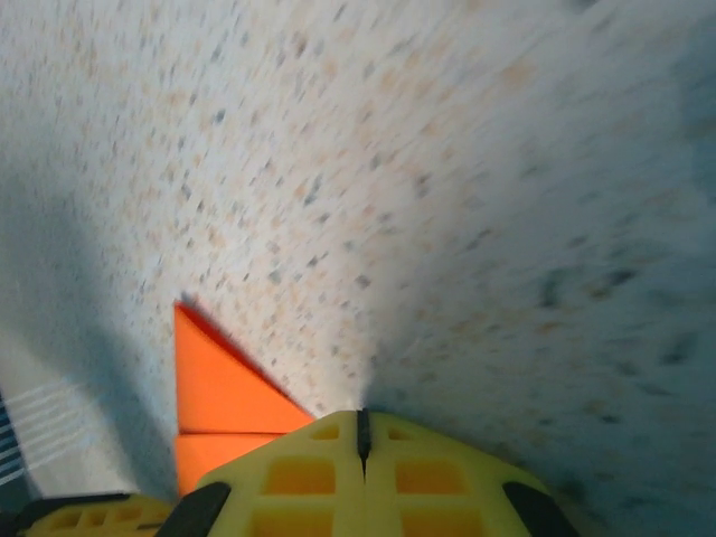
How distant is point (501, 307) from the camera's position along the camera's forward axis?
0.220 ft

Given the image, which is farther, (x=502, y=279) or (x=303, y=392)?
(x=303, y=392)

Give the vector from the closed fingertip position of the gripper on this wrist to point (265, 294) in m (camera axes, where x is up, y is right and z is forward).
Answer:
(0.029, -0.024, 0.015)

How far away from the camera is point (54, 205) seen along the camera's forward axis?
204mm

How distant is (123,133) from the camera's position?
13.7cm

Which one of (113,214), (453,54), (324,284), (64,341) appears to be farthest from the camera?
(64,341)

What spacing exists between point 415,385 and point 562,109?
0.173 ft

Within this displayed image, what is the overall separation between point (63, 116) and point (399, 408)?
0.561ft

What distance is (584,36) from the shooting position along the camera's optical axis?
51 millimetres

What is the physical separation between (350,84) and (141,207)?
0.098 meters

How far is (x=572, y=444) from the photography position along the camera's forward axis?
0.065m

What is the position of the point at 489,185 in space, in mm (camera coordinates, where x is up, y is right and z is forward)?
(13, 19, 63)

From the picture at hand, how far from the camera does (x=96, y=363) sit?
0.228 m

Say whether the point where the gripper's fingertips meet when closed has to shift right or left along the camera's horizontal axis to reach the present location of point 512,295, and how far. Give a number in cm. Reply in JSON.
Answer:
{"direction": "right", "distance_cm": 2.1}

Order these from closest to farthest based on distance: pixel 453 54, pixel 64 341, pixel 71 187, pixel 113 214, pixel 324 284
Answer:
1. pixel 453 54
2. pixel 324 284
3. pixel 113 214
4. pixel 71 187
5. pixel 64 341

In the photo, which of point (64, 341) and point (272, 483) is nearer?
point (272, 483)

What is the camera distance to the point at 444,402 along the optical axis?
7.9 centimetres

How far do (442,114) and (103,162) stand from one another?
0.448 feet

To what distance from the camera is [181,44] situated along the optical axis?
10.4 centimetres

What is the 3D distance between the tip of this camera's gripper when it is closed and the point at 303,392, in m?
0.022

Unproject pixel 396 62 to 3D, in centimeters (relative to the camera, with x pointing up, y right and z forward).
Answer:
(3.3, 0.6, 6.8)

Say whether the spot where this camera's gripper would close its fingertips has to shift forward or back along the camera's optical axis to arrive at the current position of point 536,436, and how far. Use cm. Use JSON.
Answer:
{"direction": "back", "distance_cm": 2.4}

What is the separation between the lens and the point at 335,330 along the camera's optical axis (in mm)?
94

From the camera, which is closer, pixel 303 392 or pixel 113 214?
pixel 303 392

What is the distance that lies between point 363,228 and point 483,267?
0.024 metres

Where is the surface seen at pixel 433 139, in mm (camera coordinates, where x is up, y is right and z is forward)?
(21, 11, 67)

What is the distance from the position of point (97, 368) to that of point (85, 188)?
10.6cm
